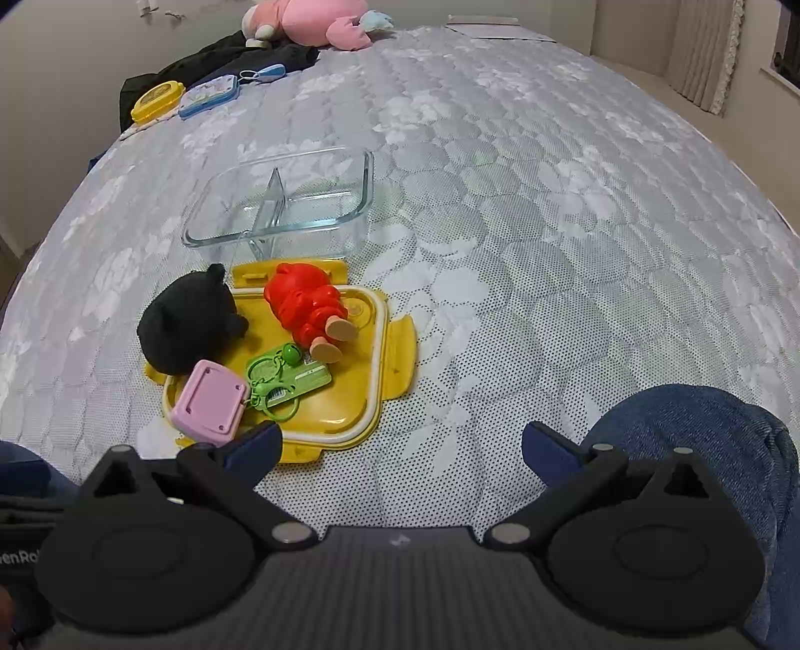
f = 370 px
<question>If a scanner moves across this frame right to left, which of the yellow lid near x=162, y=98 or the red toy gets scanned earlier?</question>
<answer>the red toy</answer>
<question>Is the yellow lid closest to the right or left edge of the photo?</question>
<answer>left</answer>
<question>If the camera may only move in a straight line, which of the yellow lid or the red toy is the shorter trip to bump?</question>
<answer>the red toy</answer>
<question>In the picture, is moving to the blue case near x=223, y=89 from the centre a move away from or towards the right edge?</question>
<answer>away from</answer>
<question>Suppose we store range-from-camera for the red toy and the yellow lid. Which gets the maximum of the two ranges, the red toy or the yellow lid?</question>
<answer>the yellow lid</answer>
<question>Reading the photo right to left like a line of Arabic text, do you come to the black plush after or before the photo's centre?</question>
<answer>after</answer>
